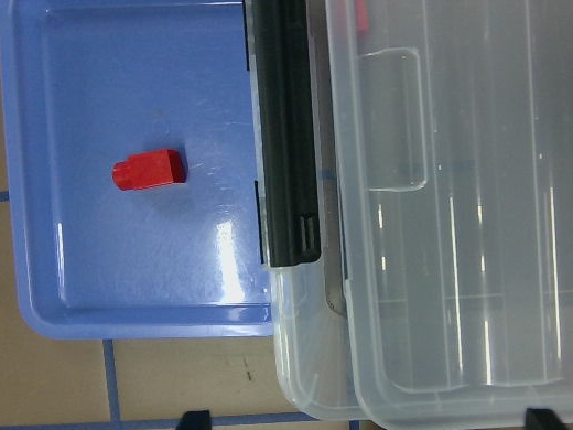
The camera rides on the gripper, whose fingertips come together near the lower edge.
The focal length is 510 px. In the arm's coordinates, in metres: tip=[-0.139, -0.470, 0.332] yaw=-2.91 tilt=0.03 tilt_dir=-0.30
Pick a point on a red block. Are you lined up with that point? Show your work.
Red block: pixel (158, 168)
Spot straight below the gripper: (352, 259)
Gap right in the picture ≈ -0.173 m
Gap up in the picture ≈ 0.088 m
Picture right, in the arm's axes = (cos(yaw), sin(yaw)) = (cos(-2.91), sin(-2.91)) = (-0.973, -0.230)
Picture up, in the arm's axes = (-sin(yaw), cos(yaw)) = (0.230, -0.973)
Move = gap right * picture right + gap up * picture up = -0.173 * (-0.973, -0.230) + 0.088 * (0.230, -0.973) = (0.189, -0.046) m
New position = tip + move = (-0.139, -0.470) + (0.189, -0.046) = (0.050, -0.516) m
Length of the move = sqrt(0.189^2 + (-0.046)^2) = 0.195 m
Lined up (within 0.02 m)? 0.195 >= 0.02, so no
